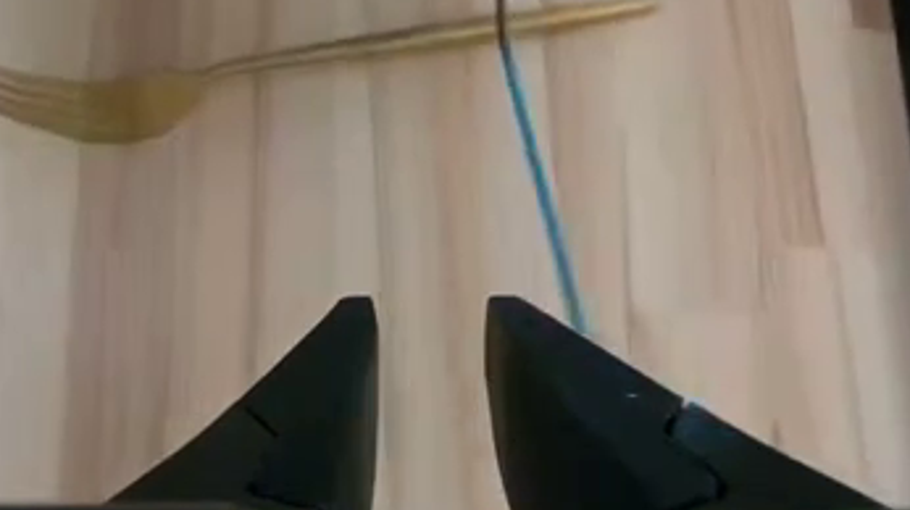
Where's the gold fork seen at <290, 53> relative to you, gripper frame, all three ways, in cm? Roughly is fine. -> left 3, up 0, forward 16
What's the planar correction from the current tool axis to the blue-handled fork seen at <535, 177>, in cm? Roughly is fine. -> right 4, down 4
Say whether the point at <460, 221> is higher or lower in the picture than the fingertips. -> higher
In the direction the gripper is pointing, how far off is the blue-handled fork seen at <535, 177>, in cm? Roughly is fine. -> 15
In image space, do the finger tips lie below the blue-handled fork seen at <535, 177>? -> yes
